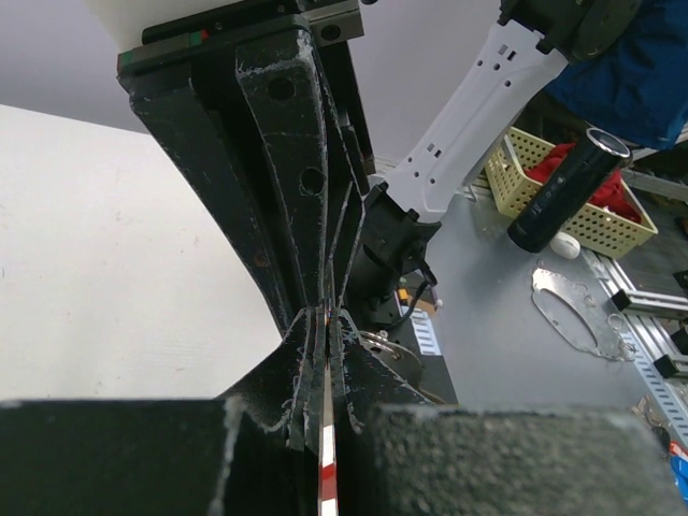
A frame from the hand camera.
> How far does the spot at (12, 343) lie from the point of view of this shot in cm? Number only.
40.4
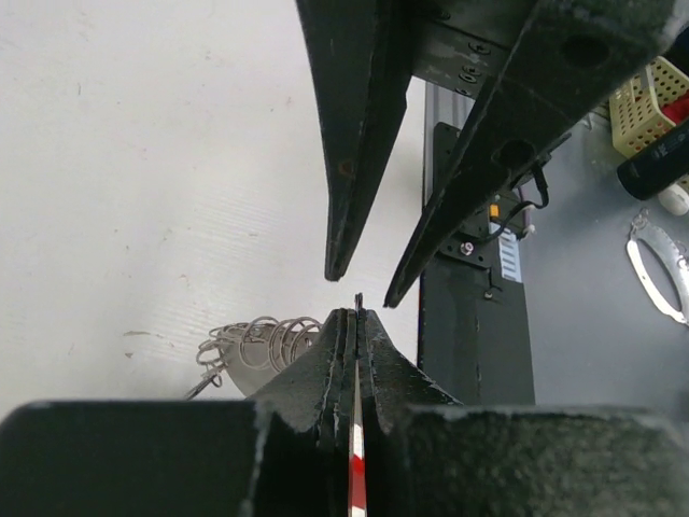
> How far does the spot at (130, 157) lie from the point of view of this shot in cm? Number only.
41.0
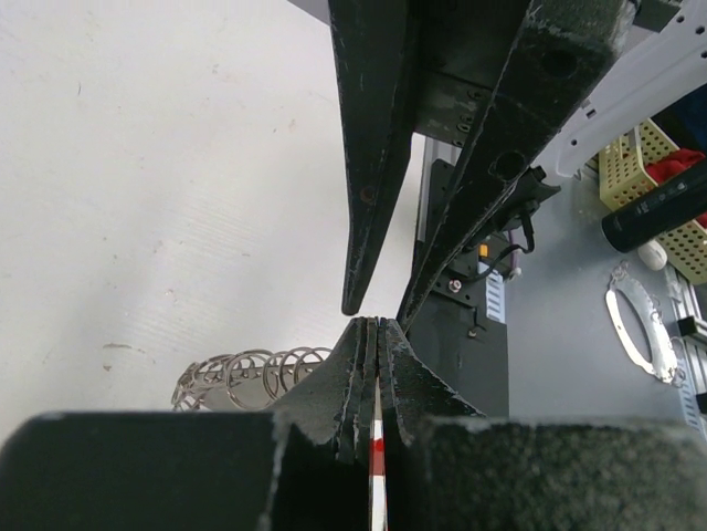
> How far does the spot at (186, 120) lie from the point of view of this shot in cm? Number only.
46.4
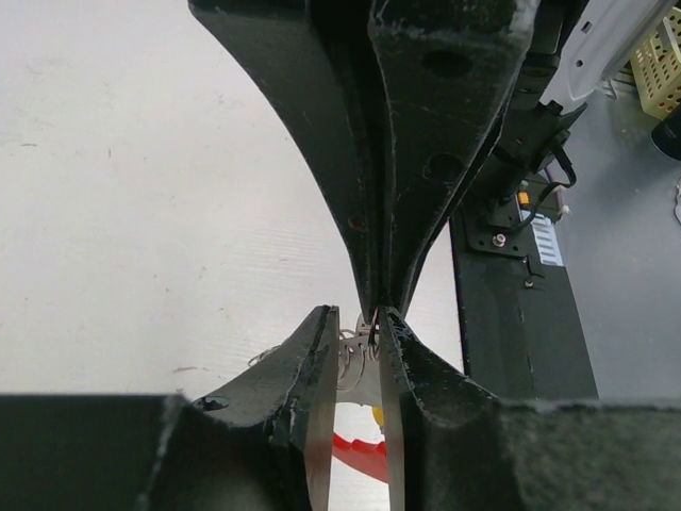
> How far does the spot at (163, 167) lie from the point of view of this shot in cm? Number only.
45.9
